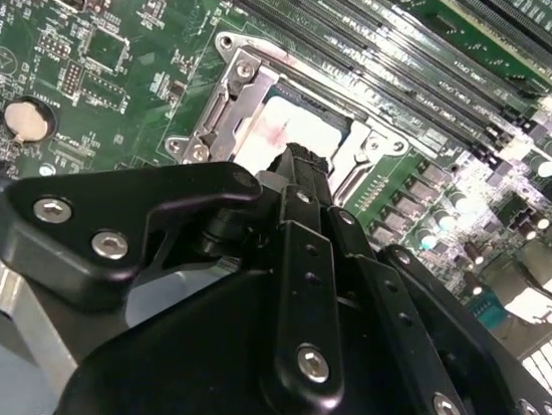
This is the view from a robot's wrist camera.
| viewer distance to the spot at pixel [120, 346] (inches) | 2.3 |
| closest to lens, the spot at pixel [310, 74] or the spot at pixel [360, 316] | spot at pixel [360, 316] |
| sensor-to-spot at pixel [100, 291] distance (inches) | 2.6 |
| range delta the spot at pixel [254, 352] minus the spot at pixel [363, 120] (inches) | -4.5 |
